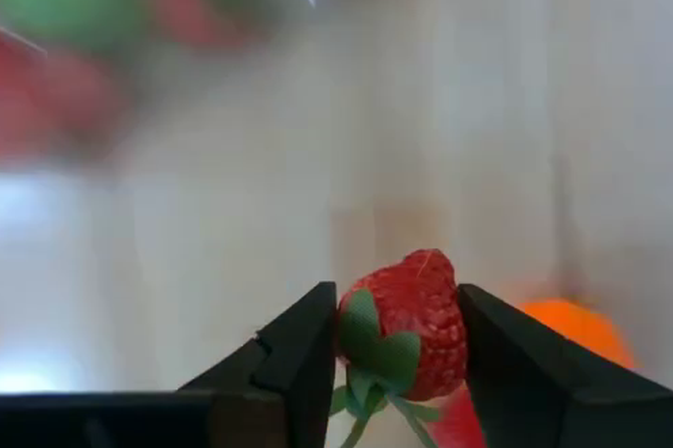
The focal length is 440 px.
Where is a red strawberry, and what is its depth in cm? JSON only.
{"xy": [413, 287], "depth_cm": 9.2}
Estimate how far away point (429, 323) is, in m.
0.086
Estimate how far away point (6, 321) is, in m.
0.203
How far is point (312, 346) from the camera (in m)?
0.073
